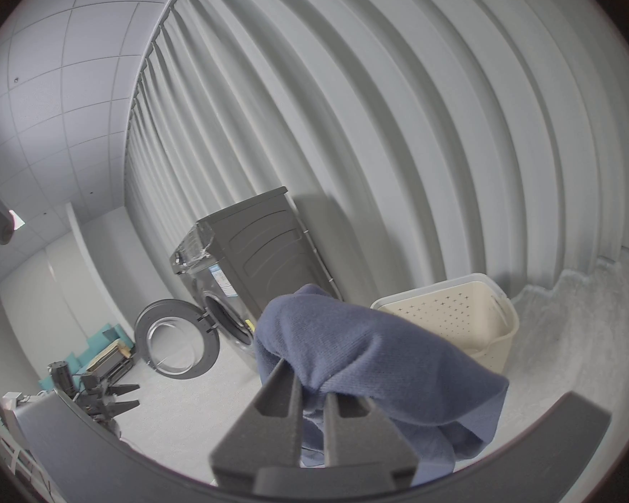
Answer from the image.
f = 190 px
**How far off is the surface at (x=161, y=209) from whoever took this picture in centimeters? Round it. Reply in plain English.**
The surface at (x=161, y=209) has a depth from the camera of 175 cm.

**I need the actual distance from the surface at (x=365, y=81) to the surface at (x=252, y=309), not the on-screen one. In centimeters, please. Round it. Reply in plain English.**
Measured in 3D, the distance from the surface at (x=365, y=81) to the surface at (x=252, y=309) is 87 cm.

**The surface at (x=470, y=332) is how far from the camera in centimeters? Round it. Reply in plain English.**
The surface at (x=470, y=332) lies at roughly 51 cm from the camera.

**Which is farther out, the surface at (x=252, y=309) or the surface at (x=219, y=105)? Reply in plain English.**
Of the surface at (x=252, y=309) and the surface at (x=219, y=105), the more remote from the camera is the surface at (x=219, y=105).

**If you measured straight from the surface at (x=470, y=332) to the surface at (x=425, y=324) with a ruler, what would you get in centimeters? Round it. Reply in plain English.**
Between the surface at (x=470, y=332) and the surface at (x=425, y=324), the distance is 18 cm.

